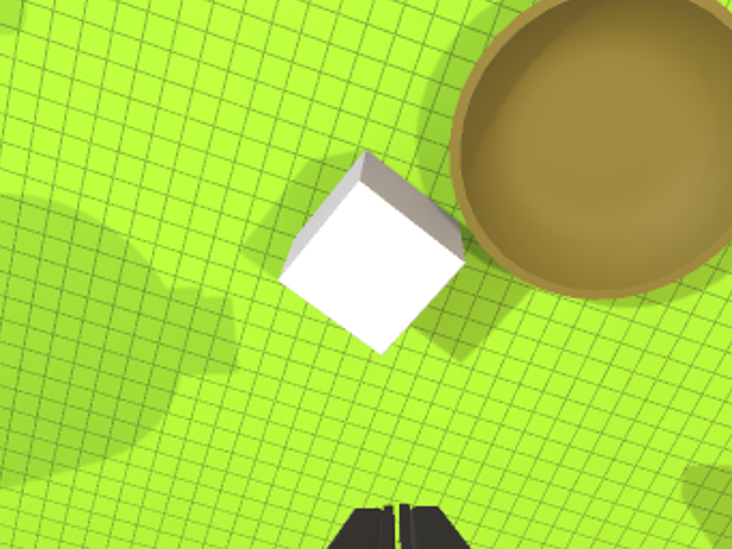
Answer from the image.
I wonder if the spot at (67, 382) is further away from the camera than the block at pixel (374, 254). Answer yes or no. -> Yes.
How far off is the bowl at pixel (615, 138) from whoever took this picture? -> 0.239 meters.
For this photo, is the spot at (76, 451) or the spot at (5, 149) closer to the camera? -> The spot at (5, 149).
How far does the camera sit from the spot at (213, 46)? -> 0.240 meters.
Are the camera and the spot at (262, 507) separated by more than 0.1 meters? Answer yes or no. -> Yes.
